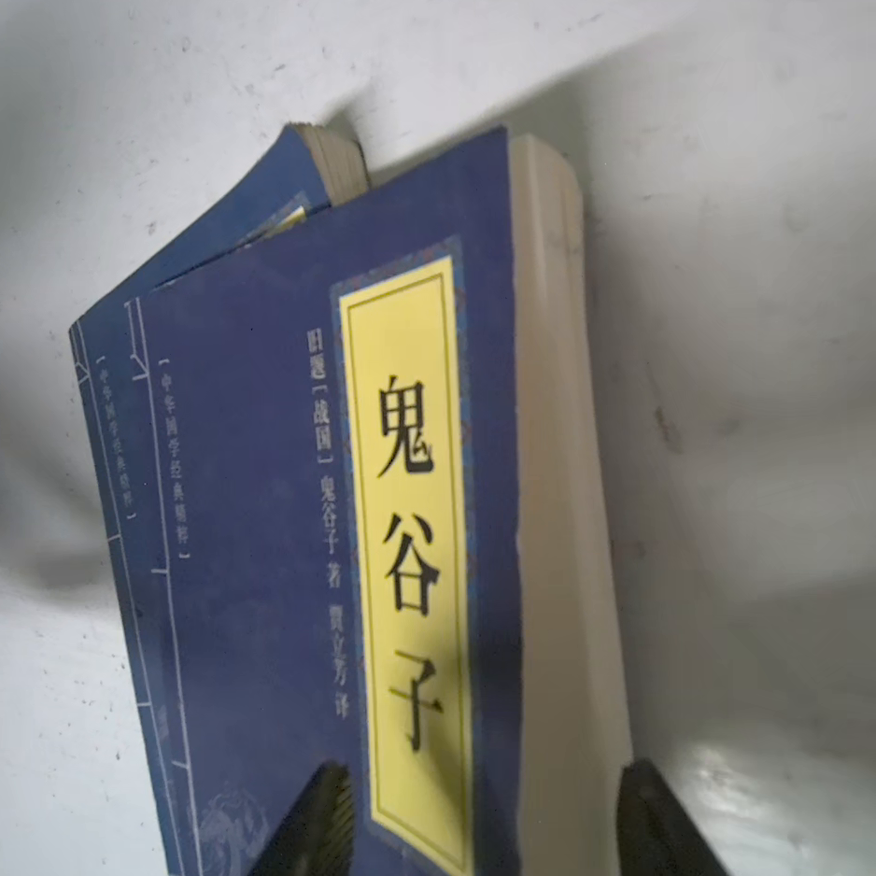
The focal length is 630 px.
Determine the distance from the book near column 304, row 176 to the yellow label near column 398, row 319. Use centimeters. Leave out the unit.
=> 4.5
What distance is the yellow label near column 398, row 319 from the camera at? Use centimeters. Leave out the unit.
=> 11.0
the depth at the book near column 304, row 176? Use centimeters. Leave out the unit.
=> 13.2
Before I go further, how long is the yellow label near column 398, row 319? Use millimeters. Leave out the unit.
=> 97
